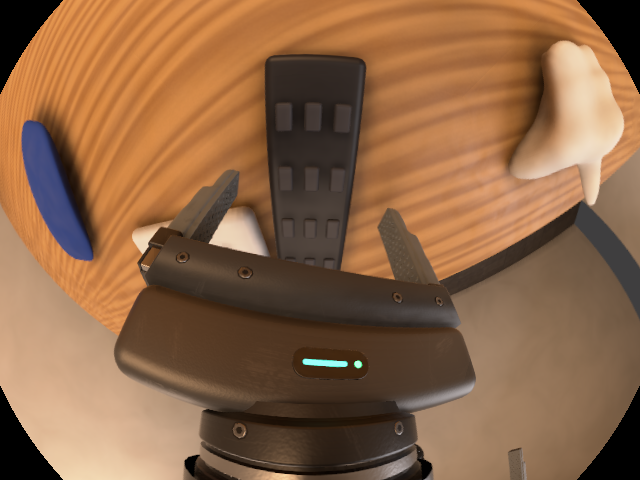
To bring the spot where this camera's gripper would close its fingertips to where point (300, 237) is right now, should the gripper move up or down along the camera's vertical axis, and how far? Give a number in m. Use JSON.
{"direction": "down", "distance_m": 0.027}

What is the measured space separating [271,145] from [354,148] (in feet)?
0.171

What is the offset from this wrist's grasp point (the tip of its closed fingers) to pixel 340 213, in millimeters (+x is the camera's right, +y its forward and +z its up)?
(20, 5, -9)

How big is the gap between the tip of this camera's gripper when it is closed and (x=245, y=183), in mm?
57

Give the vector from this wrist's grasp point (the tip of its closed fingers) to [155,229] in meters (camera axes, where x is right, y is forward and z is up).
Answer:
(-0.158, 0.015, -0.019)

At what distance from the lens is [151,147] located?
0.127 metres

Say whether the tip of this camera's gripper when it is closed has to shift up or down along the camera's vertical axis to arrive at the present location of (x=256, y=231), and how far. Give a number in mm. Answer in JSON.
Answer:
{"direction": "down", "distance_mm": 22}

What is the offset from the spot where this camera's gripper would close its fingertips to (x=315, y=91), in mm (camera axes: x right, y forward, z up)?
(2, -50, 55)

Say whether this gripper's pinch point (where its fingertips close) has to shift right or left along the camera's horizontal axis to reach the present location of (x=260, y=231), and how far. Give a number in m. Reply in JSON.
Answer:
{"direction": "left", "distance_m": 0.047}

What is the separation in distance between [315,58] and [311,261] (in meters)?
0.152

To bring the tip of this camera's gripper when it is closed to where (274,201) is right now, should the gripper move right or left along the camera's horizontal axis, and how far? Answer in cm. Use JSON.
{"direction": "left", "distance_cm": 2.8}

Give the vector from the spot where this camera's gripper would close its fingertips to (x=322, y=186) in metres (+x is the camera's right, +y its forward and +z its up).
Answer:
(0.006, -0.009, 0.007)

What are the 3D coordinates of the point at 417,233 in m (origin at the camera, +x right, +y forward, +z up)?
(0.095, 0.191, 0.006)

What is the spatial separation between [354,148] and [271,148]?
5.2cm

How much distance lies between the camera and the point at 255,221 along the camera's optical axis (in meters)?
0.168

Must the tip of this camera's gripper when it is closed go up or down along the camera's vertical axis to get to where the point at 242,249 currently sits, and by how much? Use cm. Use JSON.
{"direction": "down", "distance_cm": 3.7}

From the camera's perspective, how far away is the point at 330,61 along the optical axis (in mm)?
88

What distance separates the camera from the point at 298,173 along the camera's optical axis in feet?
0.440

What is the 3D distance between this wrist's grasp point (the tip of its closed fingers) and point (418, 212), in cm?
9.7

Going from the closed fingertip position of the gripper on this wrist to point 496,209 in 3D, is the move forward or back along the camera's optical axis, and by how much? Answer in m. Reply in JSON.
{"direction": "forward", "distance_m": 0.020}
